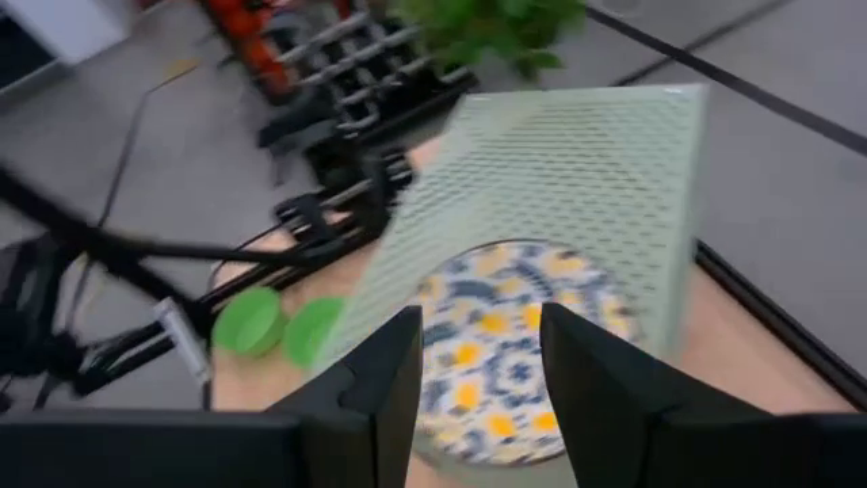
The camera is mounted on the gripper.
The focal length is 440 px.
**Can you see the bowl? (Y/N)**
Y.

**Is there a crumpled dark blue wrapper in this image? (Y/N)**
N.

